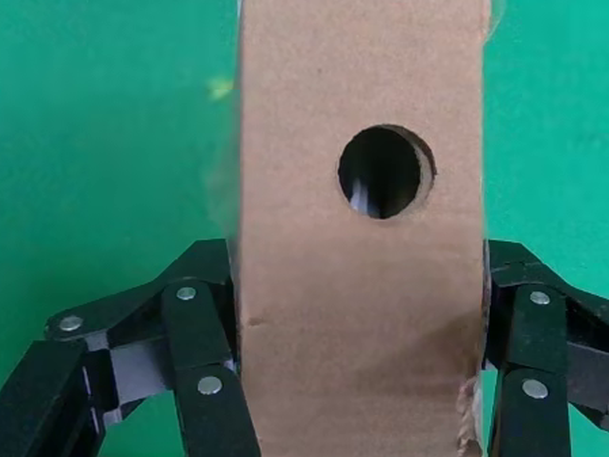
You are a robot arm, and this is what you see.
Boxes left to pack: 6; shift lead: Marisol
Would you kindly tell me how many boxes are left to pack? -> There are 6 boxes left to pack.
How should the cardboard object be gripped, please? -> Hold it gently by its two opposite sides so that the cardboard isn't crushed.
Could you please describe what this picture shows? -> A brown cardboard box with a round hole in it is positioned between two black gripper fingers above a green surface.
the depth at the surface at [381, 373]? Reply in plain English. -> The surface at [381, 373] sits 11.7 cm from the camera.
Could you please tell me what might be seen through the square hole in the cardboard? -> The hole is round, with a mostly dark interior.
